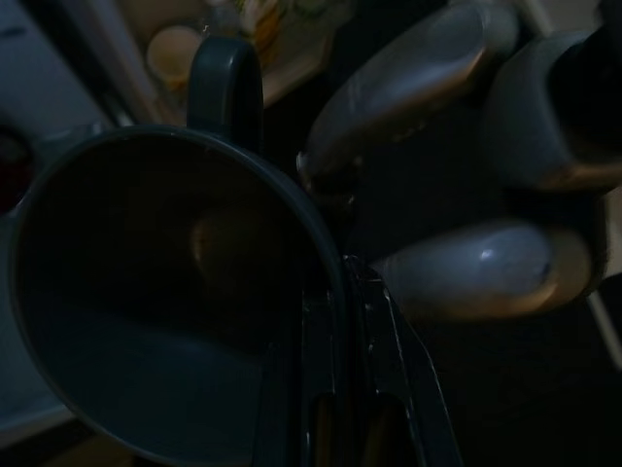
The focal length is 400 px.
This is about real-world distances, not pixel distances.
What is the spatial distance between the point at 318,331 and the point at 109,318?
8.0cm

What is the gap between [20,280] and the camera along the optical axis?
0.314 feet

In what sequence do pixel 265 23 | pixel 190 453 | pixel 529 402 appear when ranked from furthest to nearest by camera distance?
pixel 529 402, pixel 265 23, pixel 190 453

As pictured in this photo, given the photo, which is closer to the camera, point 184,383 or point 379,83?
point 184,383

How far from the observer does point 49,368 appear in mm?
101

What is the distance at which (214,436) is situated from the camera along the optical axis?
0.112 meters

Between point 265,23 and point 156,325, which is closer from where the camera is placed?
point 156,325

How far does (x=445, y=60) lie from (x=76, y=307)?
0.381 metres

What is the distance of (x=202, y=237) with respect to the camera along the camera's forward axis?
0.142 m

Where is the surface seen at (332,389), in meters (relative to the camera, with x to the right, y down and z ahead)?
(0.004, 0.028, 0.067)

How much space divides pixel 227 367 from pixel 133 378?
31mm

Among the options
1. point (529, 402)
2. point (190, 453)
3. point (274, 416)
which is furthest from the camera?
point (529, 402)

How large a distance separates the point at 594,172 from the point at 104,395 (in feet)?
1.161

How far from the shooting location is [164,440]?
0.352 feet

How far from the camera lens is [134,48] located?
0.599m

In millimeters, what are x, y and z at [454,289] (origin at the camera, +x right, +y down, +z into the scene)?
(137, 58, 374)

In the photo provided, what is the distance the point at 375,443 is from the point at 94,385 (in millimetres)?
82

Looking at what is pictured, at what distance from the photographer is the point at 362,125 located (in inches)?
19.06

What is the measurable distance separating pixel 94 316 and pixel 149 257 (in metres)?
0.026

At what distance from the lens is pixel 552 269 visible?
1.092ft

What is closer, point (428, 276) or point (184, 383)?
point (184, 383)

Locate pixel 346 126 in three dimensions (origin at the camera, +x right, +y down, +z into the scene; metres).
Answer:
(0.047, -0.128, 0.504)

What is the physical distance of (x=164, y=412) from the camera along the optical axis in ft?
0.381
